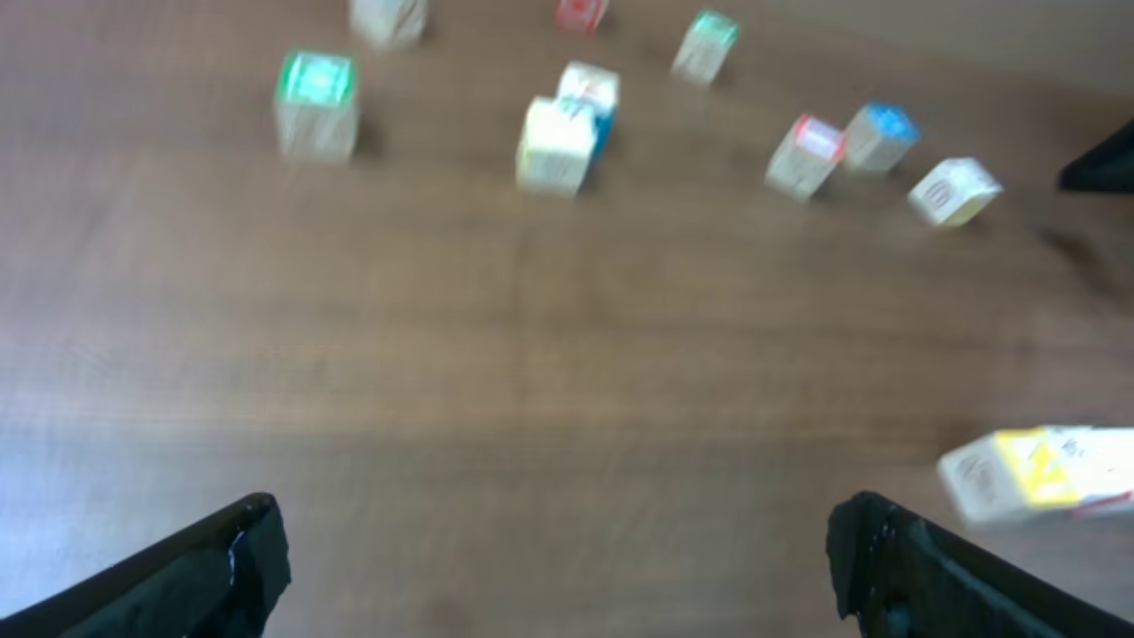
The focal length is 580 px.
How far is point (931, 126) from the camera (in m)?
0.447
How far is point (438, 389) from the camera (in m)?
0.214
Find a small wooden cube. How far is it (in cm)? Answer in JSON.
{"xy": [959, 186], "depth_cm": 35.2}
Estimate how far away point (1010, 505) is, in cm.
22.9
